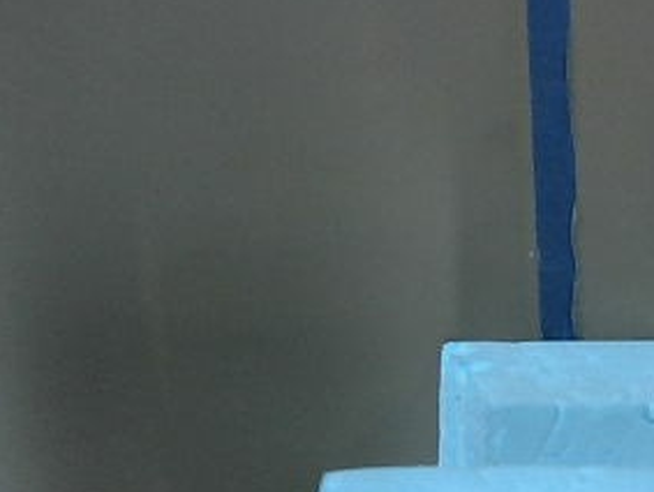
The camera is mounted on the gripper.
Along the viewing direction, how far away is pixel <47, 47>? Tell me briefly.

Depth: 9.5 inches.

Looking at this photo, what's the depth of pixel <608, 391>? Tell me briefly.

8.0 inches or so.

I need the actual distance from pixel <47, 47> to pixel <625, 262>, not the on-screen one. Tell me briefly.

roughly 5.4 inches

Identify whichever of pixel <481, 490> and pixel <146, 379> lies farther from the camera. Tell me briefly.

The more distant is pixel <146, 379>.

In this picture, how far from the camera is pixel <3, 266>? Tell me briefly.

Its depth is about 9.8 inches.

